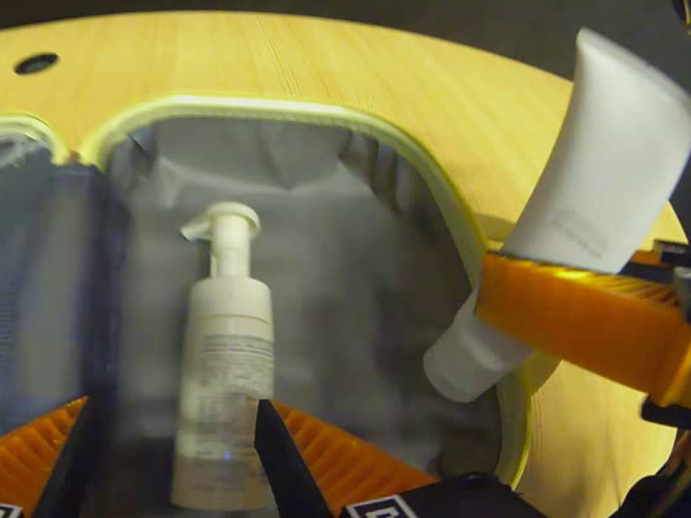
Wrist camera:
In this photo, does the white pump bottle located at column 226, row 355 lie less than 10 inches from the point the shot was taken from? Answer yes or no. yes
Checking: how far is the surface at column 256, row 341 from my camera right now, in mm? ~186 millimetres
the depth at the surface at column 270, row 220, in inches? ~11.1 inches
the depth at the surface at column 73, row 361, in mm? ~142 millimetres
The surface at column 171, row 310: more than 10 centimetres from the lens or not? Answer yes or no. yes
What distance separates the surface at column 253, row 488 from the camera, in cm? ~14.9 centimetres
